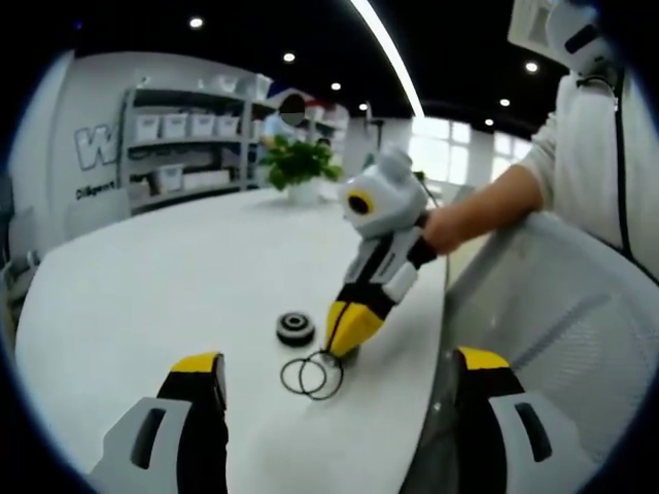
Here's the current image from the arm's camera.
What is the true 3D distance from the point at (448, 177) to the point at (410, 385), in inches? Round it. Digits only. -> 185
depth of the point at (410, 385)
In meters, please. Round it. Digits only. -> 0.18
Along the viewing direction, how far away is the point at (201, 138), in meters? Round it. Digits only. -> 1.67
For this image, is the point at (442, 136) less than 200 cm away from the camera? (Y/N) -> N.
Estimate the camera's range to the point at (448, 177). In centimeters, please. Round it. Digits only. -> 392
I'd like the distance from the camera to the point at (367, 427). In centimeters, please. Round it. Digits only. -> 14
